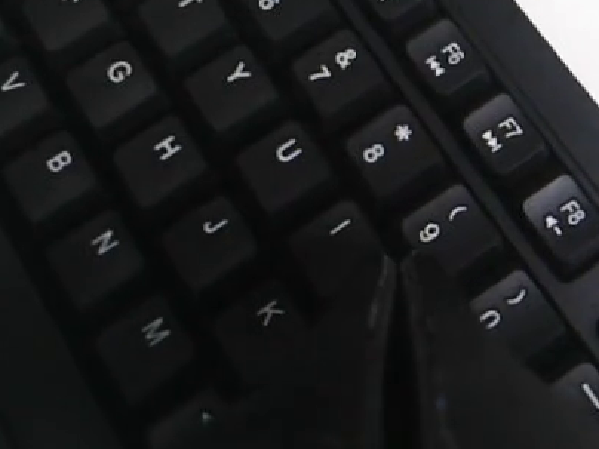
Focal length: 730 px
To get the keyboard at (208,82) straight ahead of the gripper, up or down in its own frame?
up
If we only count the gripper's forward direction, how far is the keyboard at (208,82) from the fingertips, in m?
0.038
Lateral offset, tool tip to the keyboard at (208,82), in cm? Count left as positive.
3.6
